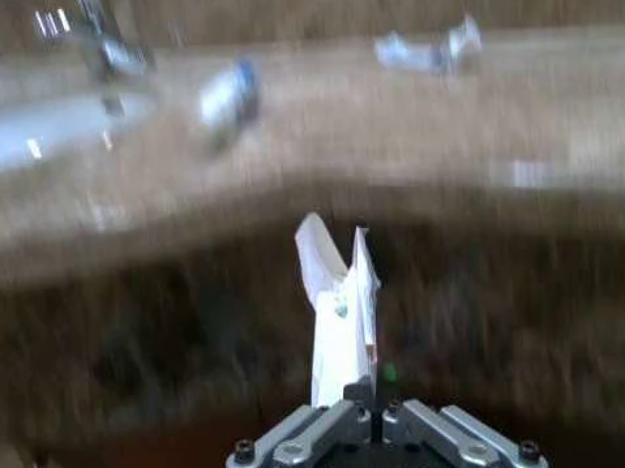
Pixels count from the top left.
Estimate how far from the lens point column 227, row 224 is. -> 37.5cm
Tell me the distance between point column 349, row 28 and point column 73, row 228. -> 49.3cm
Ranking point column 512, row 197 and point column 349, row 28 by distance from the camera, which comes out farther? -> Point column 349, row 28
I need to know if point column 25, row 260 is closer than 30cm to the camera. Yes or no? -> No
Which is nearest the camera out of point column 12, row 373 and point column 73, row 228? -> Point column 73, row 228
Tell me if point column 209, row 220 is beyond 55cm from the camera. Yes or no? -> No
